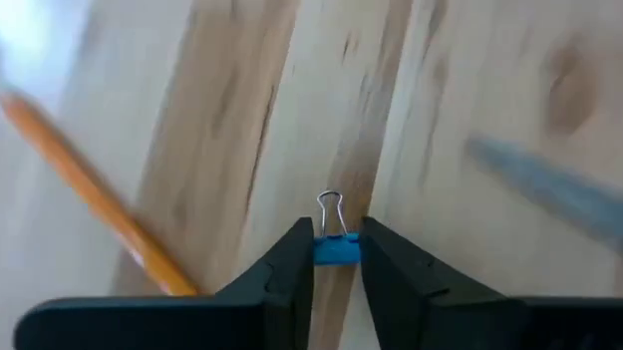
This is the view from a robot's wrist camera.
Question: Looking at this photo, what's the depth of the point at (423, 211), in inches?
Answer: 4.5 in

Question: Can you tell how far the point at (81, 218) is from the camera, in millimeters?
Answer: 120 mm

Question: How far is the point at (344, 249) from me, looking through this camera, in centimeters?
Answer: 10.2 cm

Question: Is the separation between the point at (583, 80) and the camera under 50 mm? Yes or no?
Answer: no

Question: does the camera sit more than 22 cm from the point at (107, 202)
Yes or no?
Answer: no

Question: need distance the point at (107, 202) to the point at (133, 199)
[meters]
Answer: 0.009 m

